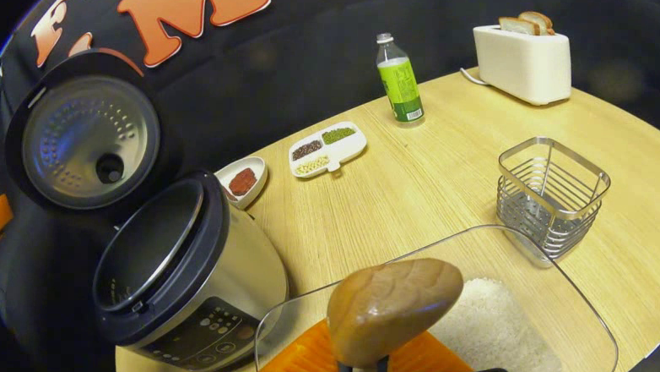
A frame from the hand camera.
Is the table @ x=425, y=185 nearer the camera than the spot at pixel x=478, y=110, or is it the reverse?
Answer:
table @ x=425, y=185
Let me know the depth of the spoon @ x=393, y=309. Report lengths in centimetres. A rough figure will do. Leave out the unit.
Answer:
7
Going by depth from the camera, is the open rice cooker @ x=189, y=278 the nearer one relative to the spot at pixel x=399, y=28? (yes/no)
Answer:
yes
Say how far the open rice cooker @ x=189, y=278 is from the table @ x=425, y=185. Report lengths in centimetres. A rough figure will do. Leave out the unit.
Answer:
31
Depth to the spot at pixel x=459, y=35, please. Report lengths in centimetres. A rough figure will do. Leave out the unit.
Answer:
58
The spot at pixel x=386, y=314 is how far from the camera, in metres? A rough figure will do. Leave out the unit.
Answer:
0.07
